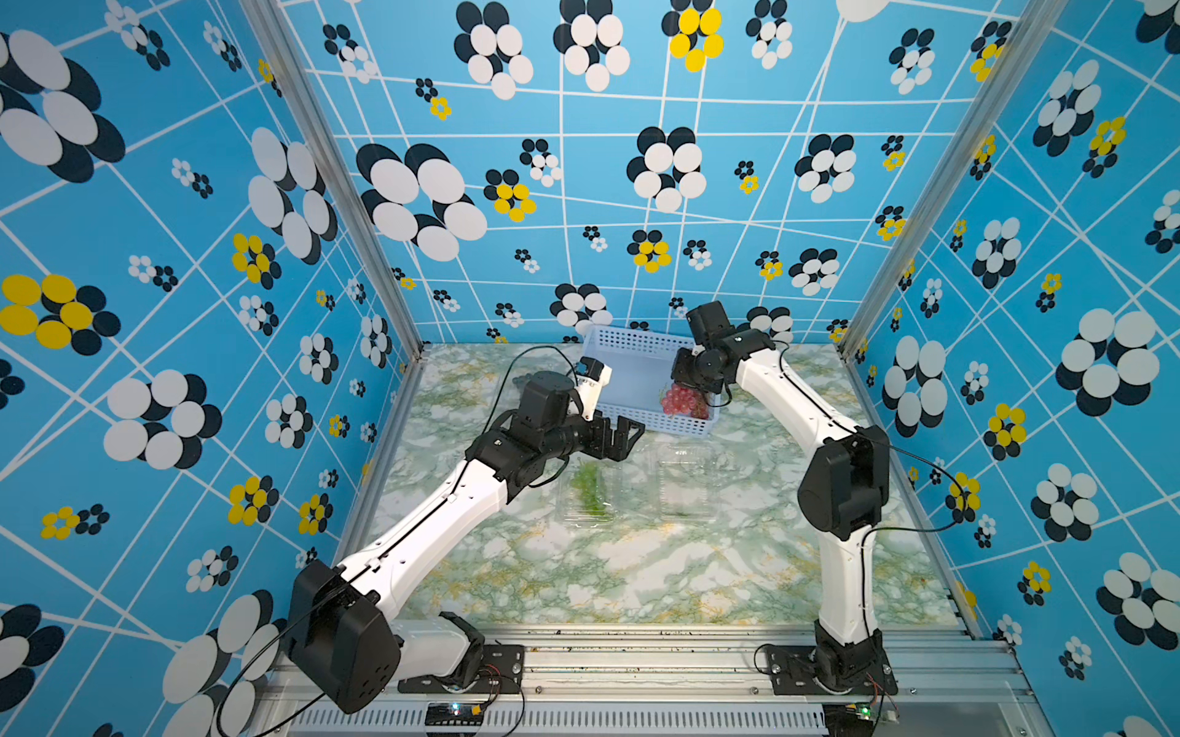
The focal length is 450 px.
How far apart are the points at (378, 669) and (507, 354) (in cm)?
86.1
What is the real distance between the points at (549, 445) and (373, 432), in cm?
65.1
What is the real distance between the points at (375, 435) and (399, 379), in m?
0.182
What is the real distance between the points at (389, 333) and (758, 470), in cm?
95.0
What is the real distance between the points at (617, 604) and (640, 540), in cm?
12.7
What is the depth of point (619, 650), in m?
0.786
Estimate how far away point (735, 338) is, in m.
0.694
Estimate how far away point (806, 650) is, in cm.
76.5
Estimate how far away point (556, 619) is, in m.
0.807
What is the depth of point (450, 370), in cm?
118.7
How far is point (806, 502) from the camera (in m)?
0.592
